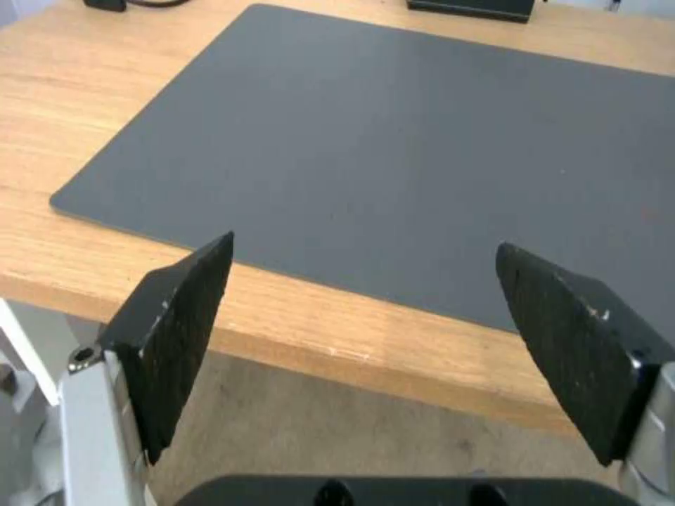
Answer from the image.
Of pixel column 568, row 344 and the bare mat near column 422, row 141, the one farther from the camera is the bare mat near column 422, row 141.
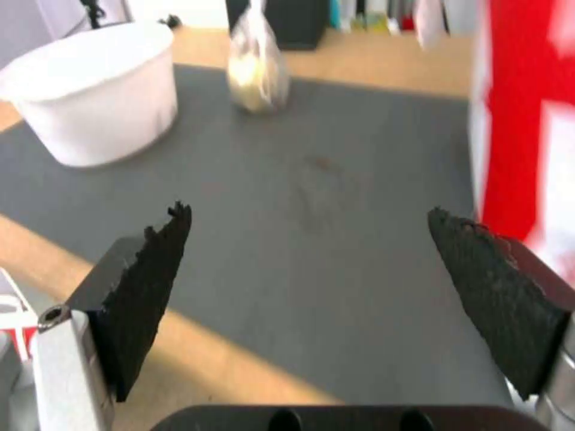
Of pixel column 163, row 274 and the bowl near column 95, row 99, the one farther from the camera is the bowl near column 95, row 99.
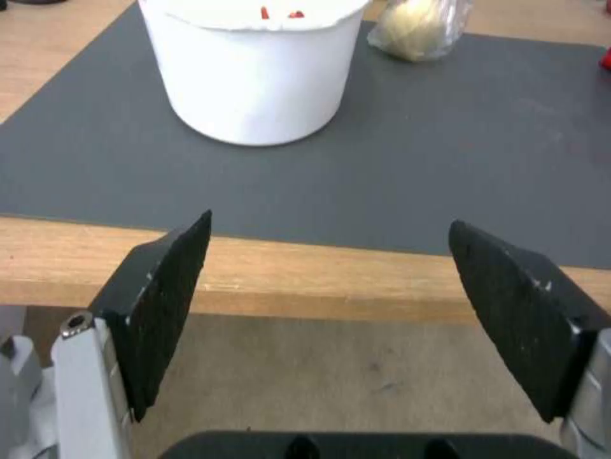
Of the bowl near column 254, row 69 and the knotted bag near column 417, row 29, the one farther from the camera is the knotted bag.
